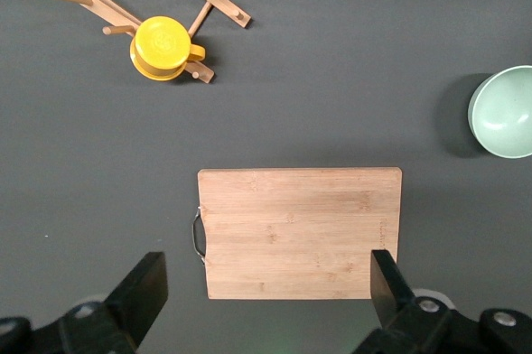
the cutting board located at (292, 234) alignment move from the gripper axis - Right: 0.010 metres, down: 0.132 metres
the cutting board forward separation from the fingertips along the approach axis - 0.416 metres
